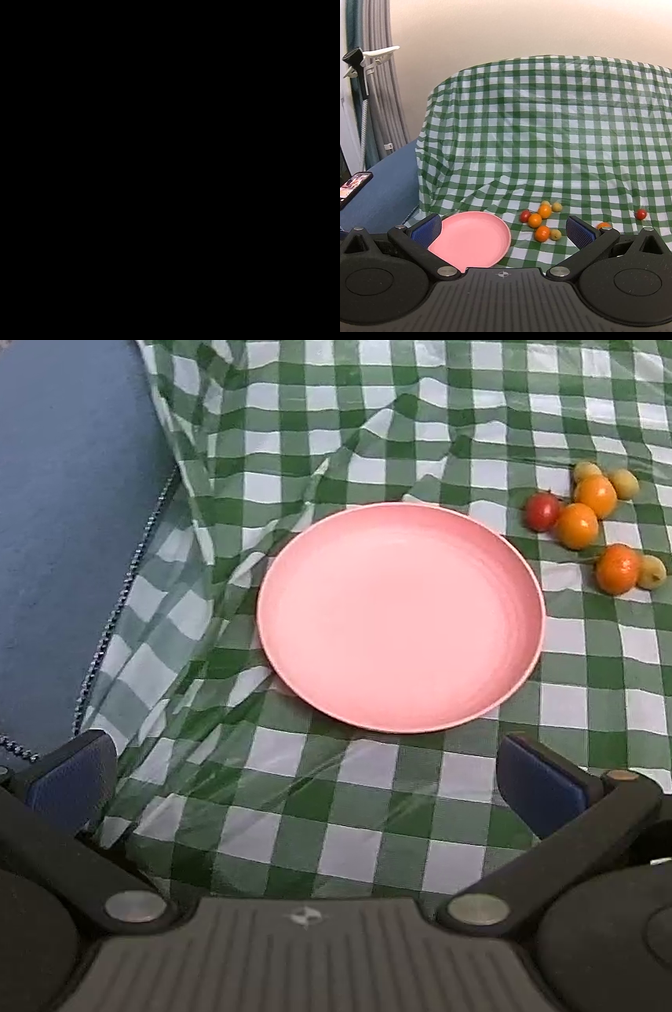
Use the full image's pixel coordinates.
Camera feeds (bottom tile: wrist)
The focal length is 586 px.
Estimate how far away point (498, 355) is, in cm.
57.0
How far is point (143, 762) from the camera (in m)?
0.342
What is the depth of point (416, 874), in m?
0.305
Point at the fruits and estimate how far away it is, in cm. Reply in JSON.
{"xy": [588, 519], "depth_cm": 43.2}
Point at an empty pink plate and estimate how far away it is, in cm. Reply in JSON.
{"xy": [401, 615], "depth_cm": 41.4}
